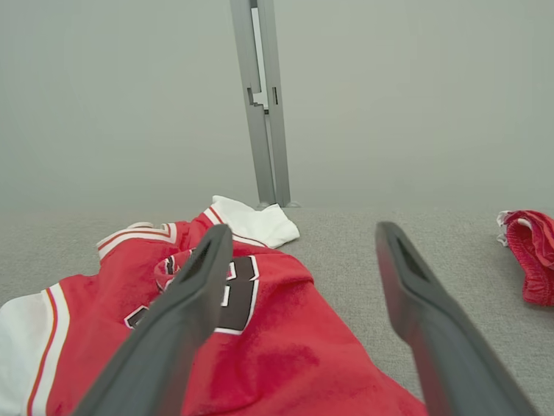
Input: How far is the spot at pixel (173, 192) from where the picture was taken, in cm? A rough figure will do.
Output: roughly 90 cm
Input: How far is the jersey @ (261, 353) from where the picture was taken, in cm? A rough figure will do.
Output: roughly 23 cm
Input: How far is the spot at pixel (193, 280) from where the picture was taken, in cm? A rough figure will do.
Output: roughly 9 cm
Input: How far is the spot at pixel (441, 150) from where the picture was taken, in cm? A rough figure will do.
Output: roughly 73 cm
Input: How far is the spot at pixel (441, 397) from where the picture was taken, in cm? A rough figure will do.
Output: roughly 6 cm
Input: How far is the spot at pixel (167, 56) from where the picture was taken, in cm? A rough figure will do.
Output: roughly 75 cm
